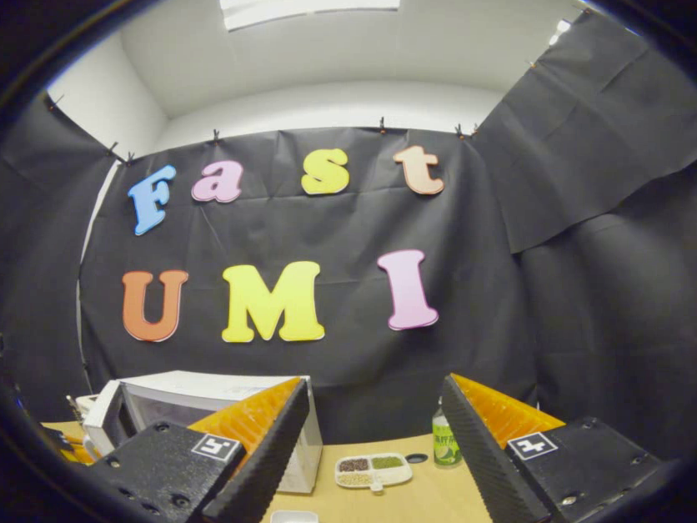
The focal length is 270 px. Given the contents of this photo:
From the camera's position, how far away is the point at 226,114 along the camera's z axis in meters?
1.758

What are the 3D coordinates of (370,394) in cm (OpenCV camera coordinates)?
(6.3, 46.7, 73.3)

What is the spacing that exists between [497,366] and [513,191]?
28.48 inches

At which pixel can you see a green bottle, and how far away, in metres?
(445, 445), 0.380 metres

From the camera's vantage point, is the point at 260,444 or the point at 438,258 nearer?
the point at 260,444

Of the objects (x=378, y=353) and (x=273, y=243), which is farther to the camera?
(x=273, y=243)

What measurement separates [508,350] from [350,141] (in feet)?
3.778

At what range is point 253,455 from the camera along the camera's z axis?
6.8cm

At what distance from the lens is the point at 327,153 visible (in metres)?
1.069

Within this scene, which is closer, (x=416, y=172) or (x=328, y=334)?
(x=328, y=334)

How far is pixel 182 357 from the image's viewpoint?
0.758 metres

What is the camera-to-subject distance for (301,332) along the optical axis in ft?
2.704

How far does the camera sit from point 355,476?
374 mm

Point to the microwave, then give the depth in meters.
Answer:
(188,403), 0.366 meters

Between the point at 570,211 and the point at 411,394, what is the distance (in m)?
0.810

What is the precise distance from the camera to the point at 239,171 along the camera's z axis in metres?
1.033

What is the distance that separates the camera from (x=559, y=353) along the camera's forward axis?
583 millimetres

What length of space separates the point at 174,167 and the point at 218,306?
0.760 metres

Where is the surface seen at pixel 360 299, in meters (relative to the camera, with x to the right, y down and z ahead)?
(0.039, 0.138, 0.860)
